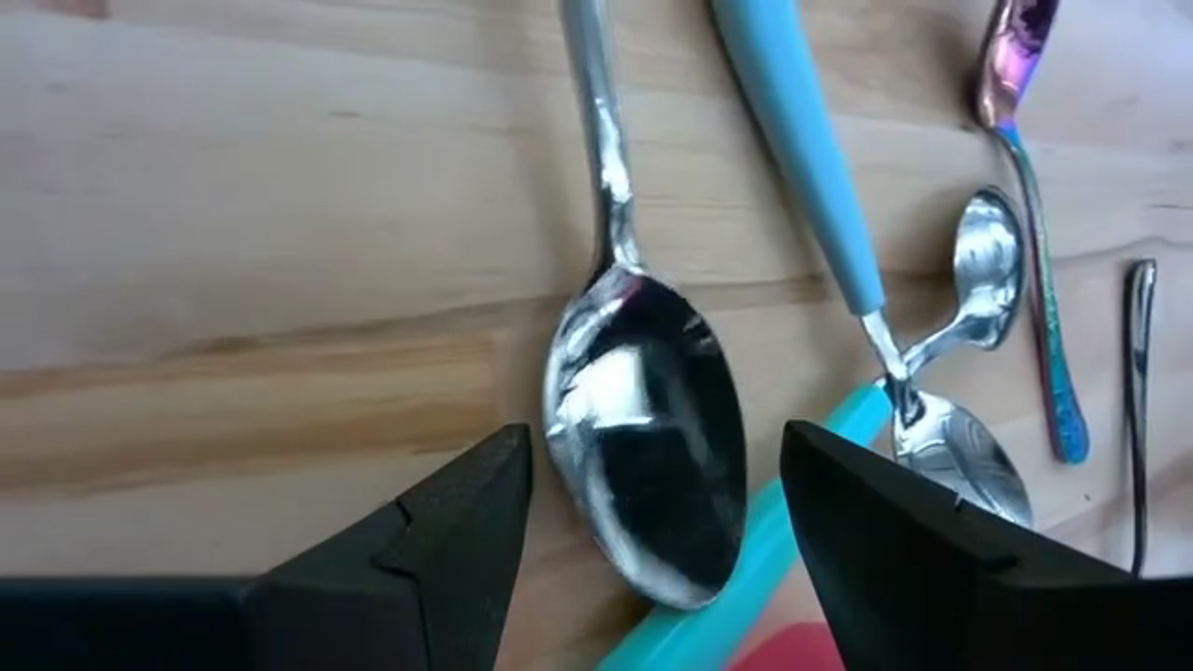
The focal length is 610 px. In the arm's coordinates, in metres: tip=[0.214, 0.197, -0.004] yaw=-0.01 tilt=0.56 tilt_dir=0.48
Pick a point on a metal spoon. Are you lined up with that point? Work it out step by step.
Metal spoon: pixel (644, 427)
Going straight down, the gripper lands at: (657, 446)
Error right in the picture ≈ -0.004 m
Error up in the picture ≈ 0.005 m
Picture right, in the arm's axes = (cos(yaw), sin(yaw)) = (cos(-0.01), sin(-0.01)) = (1.000, -0.010)
Picture up, in the arm's axes = (-sin(yaw), cos(yaw)) = (0.010, 1.000)
Move = error right × picture right + error up × picture up = -0.004 × (1.000, -0.010) + 0.005 × (0.010, 1.000) = (-0.004, 0.005) m
New position = tip + move = (0.214, 0.197) + (-0.004, 0.005) = (0.210, 0.202) m
Distance to move = √((-0.004)² + 0.005²) = 0.006 m
Lined up (within 0.02 m)? 0.006 < 0.02, so yes
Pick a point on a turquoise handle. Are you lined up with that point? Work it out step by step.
Turquoise handle: pixel (813, 168)
Going straight down, the gripper lands at: (657, 446)
Error right in the picture ≈ 0.039 m
Error up in the picture ≈ 0.053 m
Picture right, in the arm's axes = (cos(yaw), sin(yaw)) = (cos(-0.01), sin(-0.01)) = (1.000, -0.010)
Picture up, in the arm's axes = (-sin(yaw), cos(yaw)) = (0.010, 1.000)
Move = error right × picture right + error up × picture up = 0.039 × (1.000, -0.010) + 0.053 × (0.010, 1.000) = (0.040, 0.053) m
New position = tip + move = (0.214, 0.197) + (0.040, 0.053) = (0.254, 0.250) m
Distance to move = √(0.040² + 0.053²) = 0.066 m
Lined up (within 0.02 m)? 0.066 ≥ 0.02, so no
